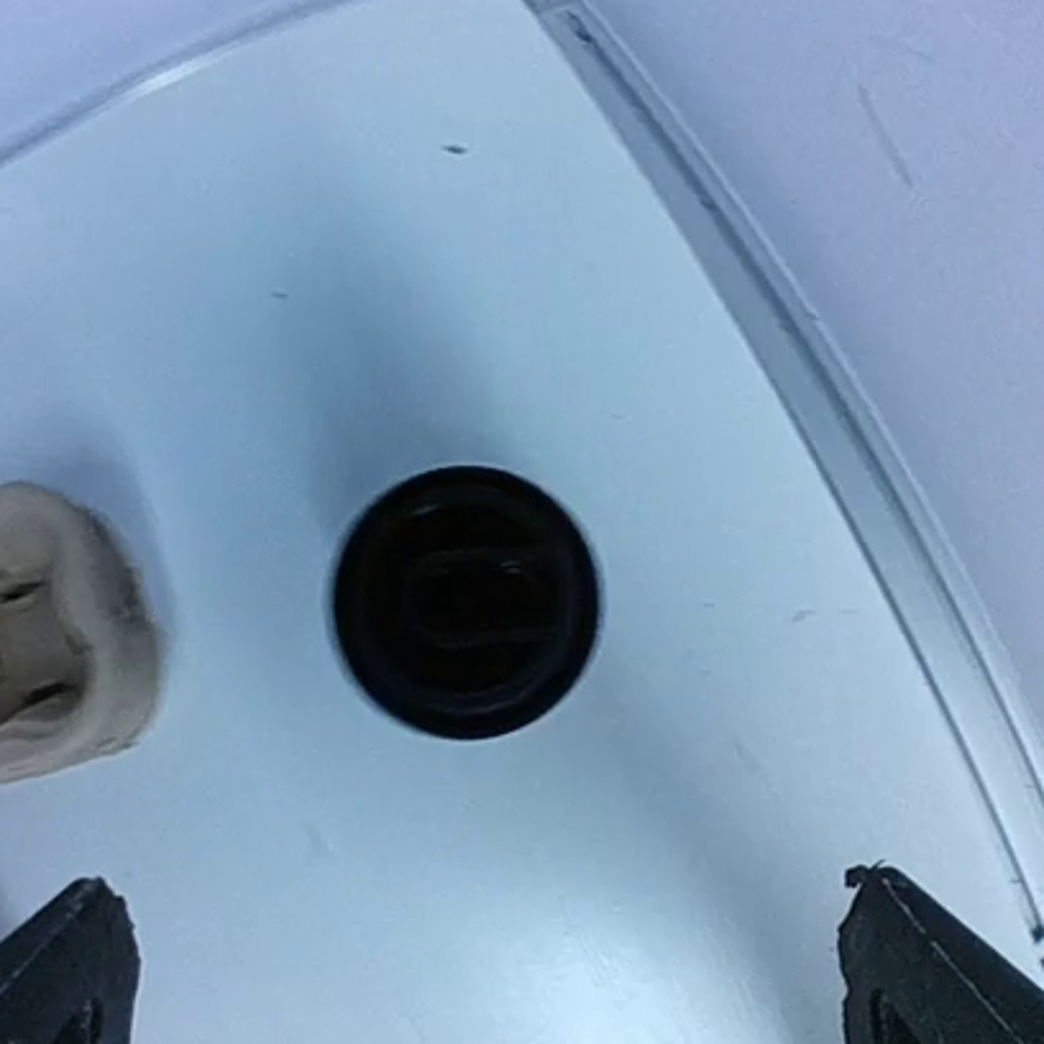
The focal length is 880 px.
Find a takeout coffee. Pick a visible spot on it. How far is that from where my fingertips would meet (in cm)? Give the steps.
Where the fingertips would meet: at (485, 941), depth ≈ 9.3 cm
Takeout coffee: at (464, 600), depth ≈ 27.1 cm
Ahead = object depth − fingertip depth = 27.1 − 9.3 = 17.8 cm
Right of the fingertips ≈ -0.8 cm
Down from the fingertips ≈ -1.9 cm
Straight-line distance = √(ahead² + right² + down²) = √(17.8² + (-0.8)² + (-1.9)²) = 17.9 cm
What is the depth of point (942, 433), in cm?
36.1
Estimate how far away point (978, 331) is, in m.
0.309
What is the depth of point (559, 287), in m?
0.410
